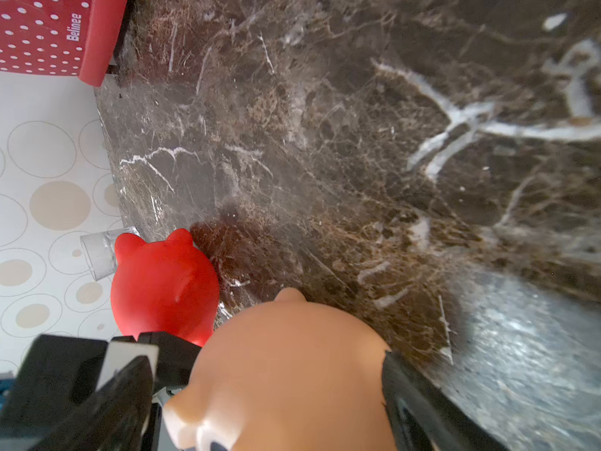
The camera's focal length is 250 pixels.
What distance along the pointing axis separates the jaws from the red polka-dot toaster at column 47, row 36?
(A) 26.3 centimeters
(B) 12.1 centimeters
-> (A) 26.3 centimeters
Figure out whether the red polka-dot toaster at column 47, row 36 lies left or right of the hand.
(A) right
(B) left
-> (B) left
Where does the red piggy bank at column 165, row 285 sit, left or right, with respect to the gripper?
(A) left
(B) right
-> (A) left
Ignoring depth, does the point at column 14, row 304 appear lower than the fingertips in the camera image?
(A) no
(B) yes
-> (A) no
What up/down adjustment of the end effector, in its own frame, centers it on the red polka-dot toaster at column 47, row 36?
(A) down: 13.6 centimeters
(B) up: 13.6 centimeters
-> (B) up: 13.6 centimeters
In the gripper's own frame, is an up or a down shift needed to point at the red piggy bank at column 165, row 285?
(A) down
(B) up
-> (A) down
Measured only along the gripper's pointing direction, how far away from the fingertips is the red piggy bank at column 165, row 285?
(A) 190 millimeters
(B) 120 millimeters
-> (B) 120 millimeters
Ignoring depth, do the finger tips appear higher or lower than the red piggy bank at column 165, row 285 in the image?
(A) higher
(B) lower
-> (B) lower
